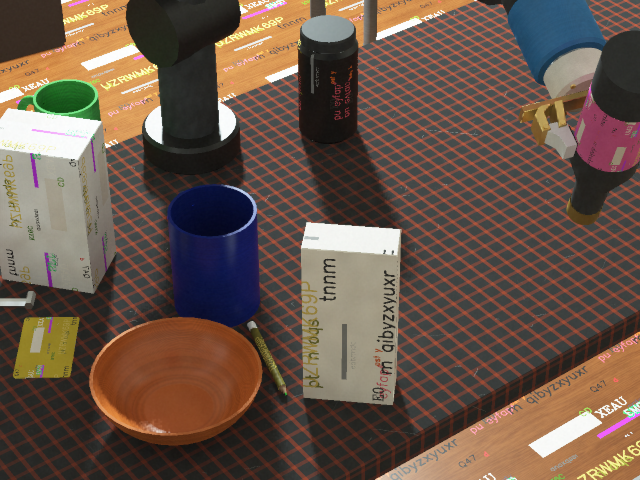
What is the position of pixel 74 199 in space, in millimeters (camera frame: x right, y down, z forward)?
(-234, -39, 1524)

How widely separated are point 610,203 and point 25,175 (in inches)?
24.43

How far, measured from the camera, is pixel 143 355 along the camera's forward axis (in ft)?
4.889

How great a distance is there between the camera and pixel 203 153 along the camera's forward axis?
1733mm

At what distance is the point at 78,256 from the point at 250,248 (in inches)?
7.05

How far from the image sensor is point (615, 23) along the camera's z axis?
200.2cm

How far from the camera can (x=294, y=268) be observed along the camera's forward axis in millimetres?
1625

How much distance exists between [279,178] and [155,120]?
0.156m

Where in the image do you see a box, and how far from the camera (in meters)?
[350, 312], 1.404 meters

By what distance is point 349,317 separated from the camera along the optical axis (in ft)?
4.618

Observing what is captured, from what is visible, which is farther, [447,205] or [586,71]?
[447,205]

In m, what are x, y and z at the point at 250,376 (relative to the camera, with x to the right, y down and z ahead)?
(-0.063, 0.124, 1.457)

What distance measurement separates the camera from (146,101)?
3.172 meters

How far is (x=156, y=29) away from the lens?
65.08 inches

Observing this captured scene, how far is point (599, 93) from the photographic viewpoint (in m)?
1.256

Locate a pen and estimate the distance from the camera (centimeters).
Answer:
(267, 357), 150.9 centimeters

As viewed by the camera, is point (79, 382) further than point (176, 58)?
No

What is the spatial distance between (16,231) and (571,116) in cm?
66.1

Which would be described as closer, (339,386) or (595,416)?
(339,386)
